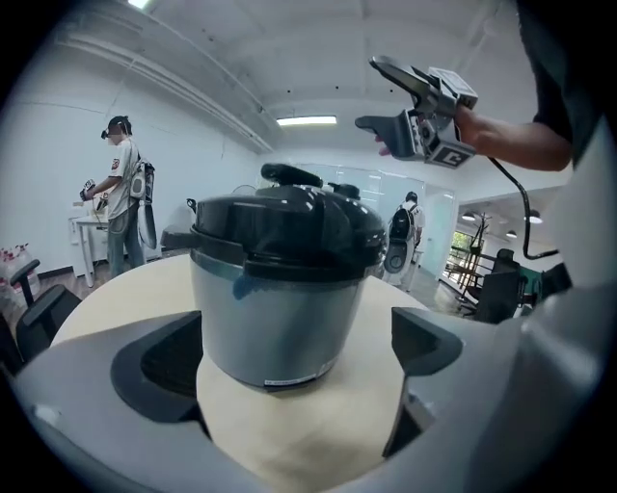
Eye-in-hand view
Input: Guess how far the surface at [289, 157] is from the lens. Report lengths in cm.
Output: 379.8 centimeters
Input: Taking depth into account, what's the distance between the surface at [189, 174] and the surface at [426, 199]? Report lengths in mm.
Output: 5384 millimeters
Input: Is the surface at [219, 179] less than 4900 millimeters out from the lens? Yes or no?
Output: Yes
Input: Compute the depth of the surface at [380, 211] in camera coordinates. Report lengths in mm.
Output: 3359 millimeters
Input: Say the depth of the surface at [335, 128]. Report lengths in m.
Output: 3.256 meters
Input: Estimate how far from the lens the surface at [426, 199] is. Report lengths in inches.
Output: 117.2 inches
